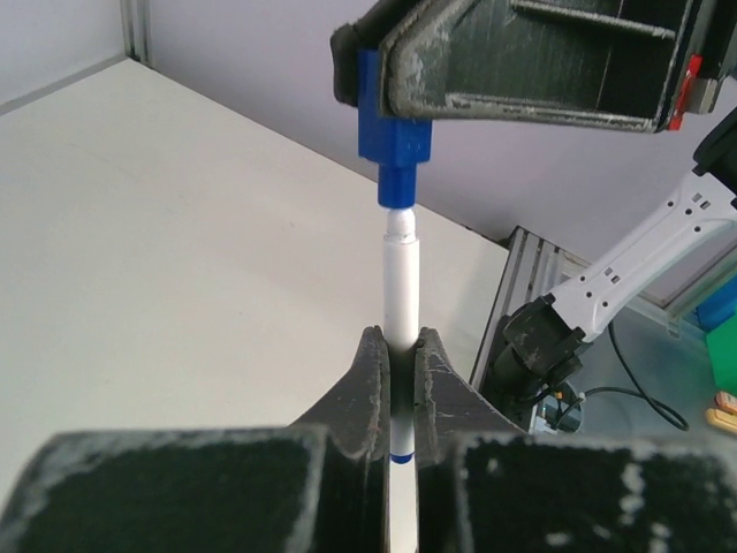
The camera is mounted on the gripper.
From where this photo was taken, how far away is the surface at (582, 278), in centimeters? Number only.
49.7
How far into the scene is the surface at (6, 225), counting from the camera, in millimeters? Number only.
592
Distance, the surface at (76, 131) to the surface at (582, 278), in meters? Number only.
0.690
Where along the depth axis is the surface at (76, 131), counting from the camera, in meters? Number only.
0.715
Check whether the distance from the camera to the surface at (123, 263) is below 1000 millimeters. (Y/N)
Y
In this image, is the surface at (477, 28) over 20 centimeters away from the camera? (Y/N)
N
